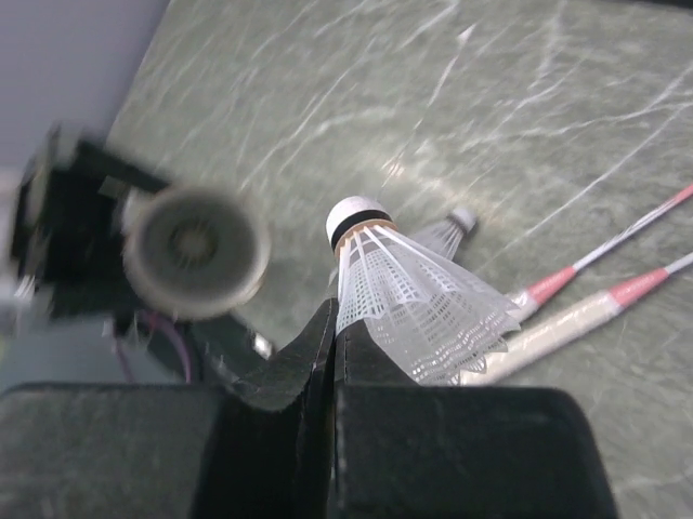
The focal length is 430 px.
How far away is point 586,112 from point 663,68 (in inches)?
2.71

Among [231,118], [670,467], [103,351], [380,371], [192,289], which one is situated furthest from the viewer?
[103,351]

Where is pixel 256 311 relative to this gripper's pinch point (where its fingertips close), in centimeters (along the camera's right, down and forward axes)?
(-11.8, 5.0, 38.4)

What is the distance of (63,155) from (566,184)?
15.64 inches

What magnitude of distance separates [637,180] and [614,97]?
81 millimetres

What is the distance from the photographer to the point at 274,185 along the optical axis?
0.545 meters

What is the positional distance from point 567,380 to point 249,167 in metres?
0.446

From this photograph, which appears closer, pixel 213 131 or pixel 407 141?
pixel 407 141

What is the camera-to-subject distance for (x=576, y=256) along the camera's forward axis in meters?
0.386

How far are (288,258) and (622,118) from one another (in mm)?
376

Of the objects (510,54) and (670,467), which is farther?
(510,54)

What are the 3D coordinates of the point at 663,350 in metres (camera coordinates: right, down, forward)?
(0.257, 0.078, 0.350)

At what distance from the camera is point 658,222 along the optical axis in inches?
14.25

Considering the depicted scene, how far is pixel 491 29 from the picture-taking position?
447mm

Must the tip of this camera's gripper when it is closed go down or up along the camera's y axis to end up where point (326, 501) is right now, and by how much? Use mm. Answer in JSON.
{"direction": "down", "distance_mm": 27}

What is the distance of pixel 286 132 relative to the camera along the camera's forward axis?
1.797 ft

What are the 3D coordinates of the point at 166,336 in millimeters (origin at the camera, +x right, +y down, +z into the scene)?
(-262, 111, 589)

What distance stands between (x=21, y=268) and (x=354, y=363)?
24.1 centimetres

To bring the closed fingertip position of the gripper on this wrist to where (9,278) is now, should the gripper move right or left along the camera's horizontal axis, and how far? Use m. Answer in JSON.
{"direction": "left", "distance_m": 0.187}

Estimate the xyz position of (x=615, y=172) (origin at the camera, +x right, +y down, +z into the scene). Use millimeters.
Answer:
(236, -77, 381)

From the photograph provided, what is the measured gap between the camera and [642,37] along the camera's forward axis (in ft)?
1.261

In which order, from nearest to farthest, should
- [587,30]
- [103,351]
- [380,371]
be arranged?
[380,371] → [587,30] → [103,351]

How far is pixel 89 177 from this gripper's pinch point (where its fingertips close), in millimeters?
211

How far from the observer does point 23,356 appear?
73.4 centimetres

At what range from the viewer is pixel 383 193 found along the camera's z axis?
47.8 cm

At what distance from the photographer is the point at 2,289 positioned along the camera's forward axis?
0.238 m

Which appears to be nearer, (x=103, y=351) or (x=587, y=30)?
(x=587, y=30)
